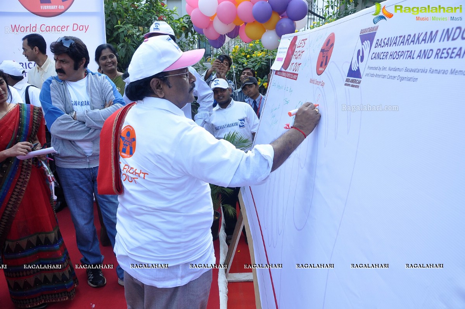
From the viewpoint of this photo, the man in white shirt at (177, 179) is 5.8 feet away.
The palm plant has a depth from the camera of 11.9 feet.
The white cap at (160, 57) is at a depth of 5.9 feet.
Ranking the blue jeans and the woman in saree at (109, 65) by depth, the farther comes out as the woman in saree.
The distance from the camera to point (151, 69) is 5.8 feet.
Point (177, 165) is at a depth of 5.7 feet.
Relative to the camera, point (157, 168) sits at a depth of 5.8 feet.
The segment joining the blue jeans at (84, 212) and the palm plant at (223, 190) has a length of 3.6 feet.
